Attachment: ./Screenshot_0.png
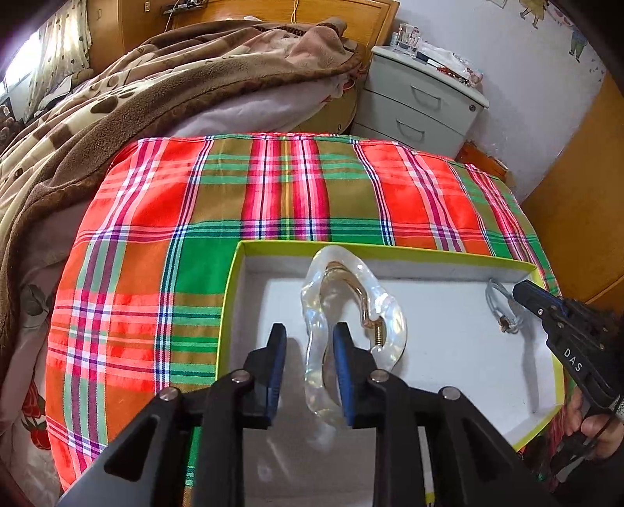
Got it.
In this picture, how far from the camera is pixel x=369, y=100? 64.1 cm
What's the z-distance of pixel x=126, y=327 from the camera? 12.0 cm
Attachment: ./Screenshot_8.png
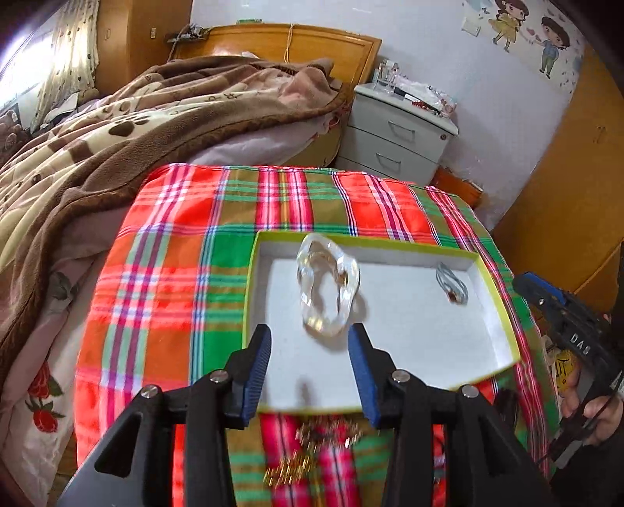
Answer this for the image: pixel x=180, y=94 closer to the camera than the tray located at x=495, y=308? Nope
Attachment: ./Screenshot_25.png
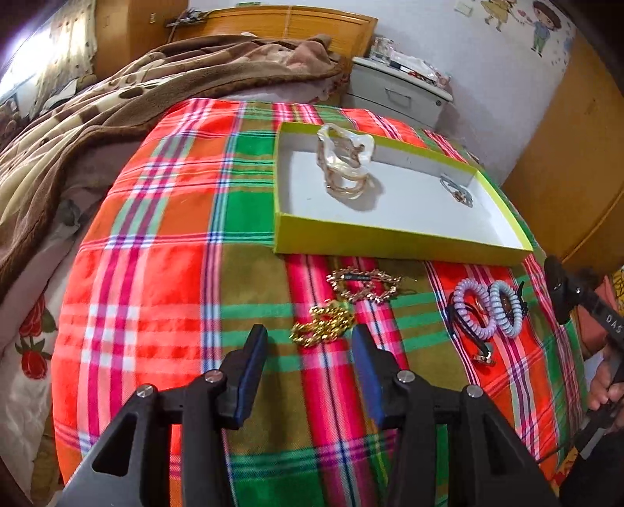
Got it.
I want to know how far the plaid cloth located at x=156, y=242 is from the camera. 14.3 cm
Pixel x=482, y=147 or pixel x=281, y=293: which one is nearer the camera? Pixel x=281, y=293
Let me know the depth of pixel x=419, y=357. 13.4 cm
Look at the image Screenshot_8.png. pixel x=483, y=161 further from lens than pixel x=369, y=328 Yep
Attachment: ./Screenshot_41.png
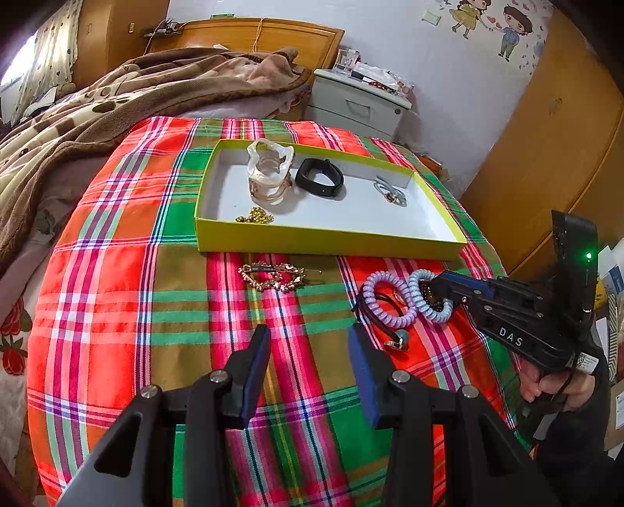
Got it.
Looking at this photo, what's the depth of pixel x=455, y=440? 5.0 cm
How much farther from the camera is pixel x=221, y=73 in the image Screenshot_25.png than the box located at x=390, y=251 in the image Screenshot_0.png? 24.8 cm
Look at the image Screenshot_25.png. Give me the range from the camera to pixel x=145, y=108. 28.7 cm
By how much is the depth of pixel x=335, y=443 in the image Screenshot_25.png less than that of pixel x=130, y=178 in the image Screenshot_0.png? 7.9 cm
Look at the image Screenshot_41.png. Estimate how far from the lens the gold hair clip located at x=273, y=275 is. 18.4 cm
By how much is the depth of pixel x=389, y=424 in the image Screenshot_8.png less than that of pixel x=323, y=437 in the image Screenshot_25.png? 3.6 cm
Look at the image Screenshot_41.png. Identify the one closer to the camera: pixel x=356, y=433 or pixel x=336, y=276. Pixel x=356, y=433
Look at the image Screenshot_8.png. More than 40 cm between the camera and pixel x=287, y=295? Nope
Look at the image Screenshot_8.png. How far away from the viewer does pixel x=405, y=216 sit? 31.9 cm
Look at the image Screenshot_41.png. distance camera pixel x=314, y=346 15.8 cm
